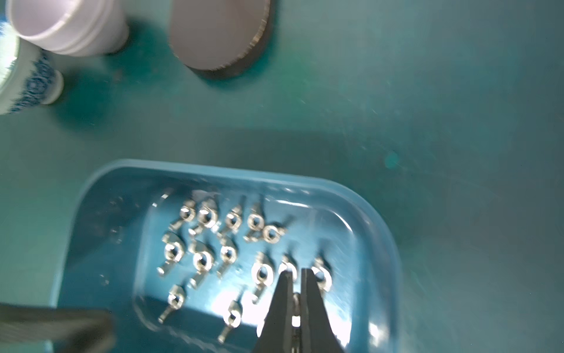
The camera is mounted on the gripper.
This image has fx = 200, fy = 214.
* **pixel [178, 158] distance to camera:** 9 inches.
* **Euclidean distance pixel [260, 92] to pixel [295, 31]:** 3 inches.
* **pixel [295, 93] camera depth:** 8 inches.
* **sensor-to-pixel [483, 319] distance:** 6 inches.
* **more distant: pixel [69, 72] or pixel [295, 31]:** Pixel [69, 72].
* **pixel [260, 92] depth (from camera):** 9 inches.
* **d(pixel [178, 158], pixel [69, 72]):** 9 inches.
* **pixel [320, 46] depth estimate:** 8 inches.
